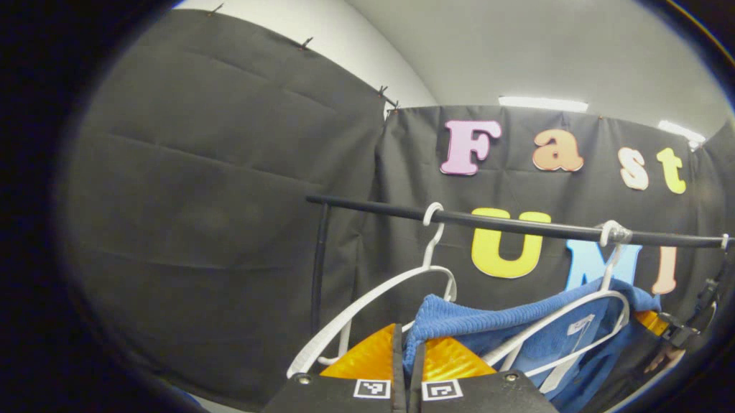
Which is nearer to the camera, would you say: point (266, 210) or point (336, 126)?
Answer:
Point (266, 210)
Which is nearer to the camera, would you say: point (522, 93) or point (378, 251)?
Answer:
Point (378, 251)
Which is nearer to the camera, would you say: point (213, 179) or point (414, 57)?
Answer:
Point (213, 179)
How far off is point (291, 123) from whoever took this picture? Write numbers in words.
Answer:
Eight hundred thirty-seven millimetres
What's the spatial distance between point (414, 57) and point (378, 251)? Write numbers in words.
Answer:
Two thousand four hundred eighty-six millimetres
How far apart, point to point, are point (522, 93) and point (336, 126)? Write numbers in words.
Answer:
Two thousand seven hundred sixty-three millimetres
Could you tell me how far apart point (291, 123) and point (266, 210) really are? Write numbers in words.
Answer:
Four hundred one millimetres
